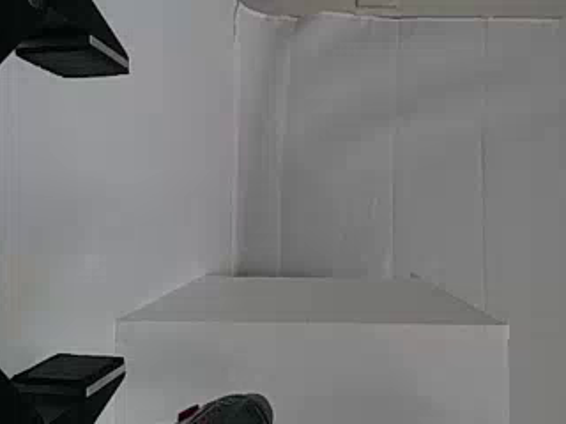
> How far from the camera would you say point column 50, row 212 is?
Close to 32 centimeters.
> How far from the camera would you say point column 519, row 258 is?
Close to 93 centimeters.
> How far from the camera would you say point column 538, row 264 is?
Close to 92 centimeters.
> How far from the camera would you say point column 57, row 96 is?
Close to 33 centimeters.
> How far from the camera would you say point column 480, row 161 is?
Close to 95 centimeters.
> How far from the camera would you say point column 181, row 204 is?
Close to 61 centimeters.
